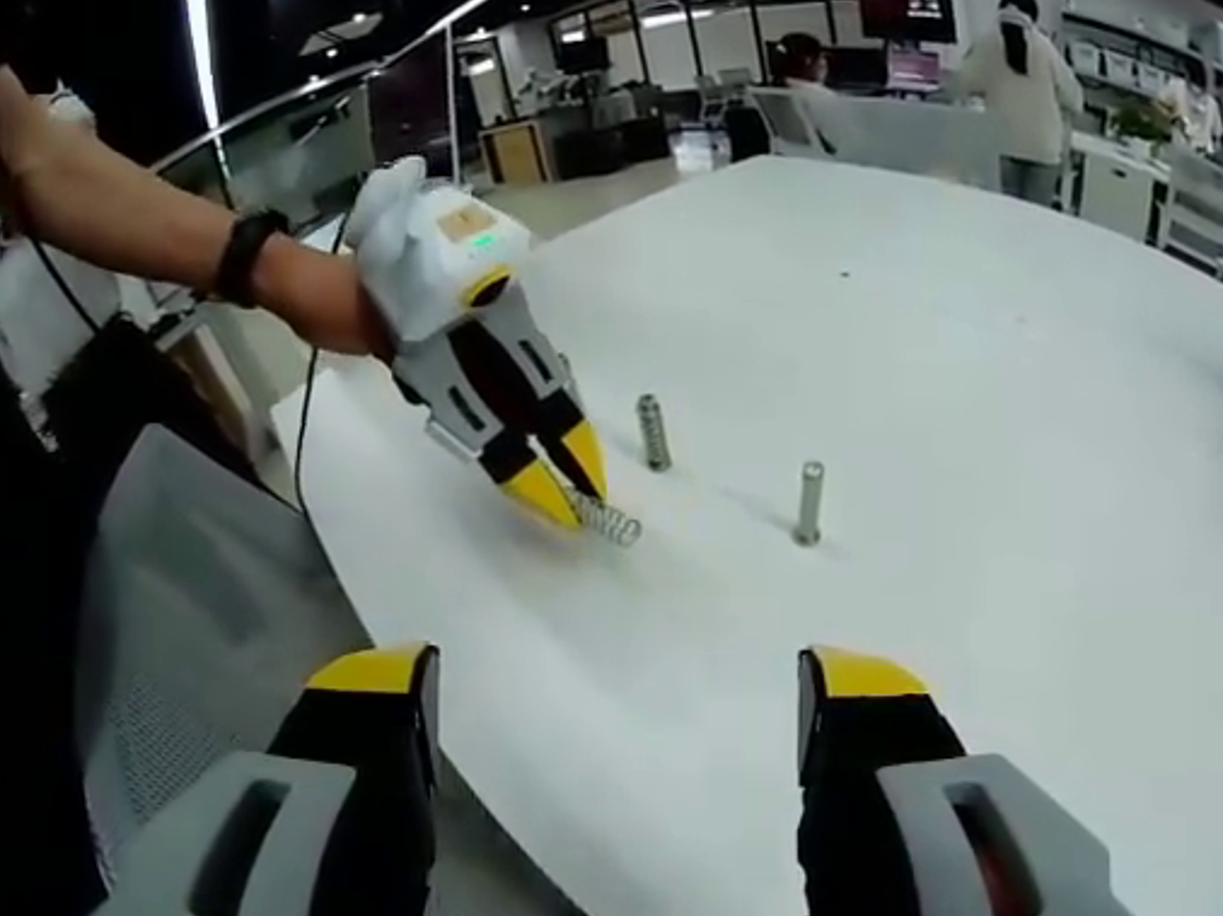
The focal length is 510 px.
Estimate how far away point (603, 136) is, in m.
4.47
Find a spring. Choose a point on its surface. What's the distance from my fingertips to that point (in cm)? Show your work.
Where the fingertips would meet: at (622, 667), depth ≈ 12.5 cm
Spring: at (600, 518), depth ≈ 27.4 cm
Ahead = object depth - fingertip depth = 27.4 - 12.5 = 14.9 cm
Right of the fingertips ≈ -0.8 cm
Down from the fingertips ≈ -1.6 cm
Distance = √(ahead² + right² + down²) = √(14.9² + (-0.8)² + (-1.6)²) = 15.0 cm
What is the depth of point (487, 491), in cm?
37.4
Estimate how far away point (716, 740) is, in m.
0.21
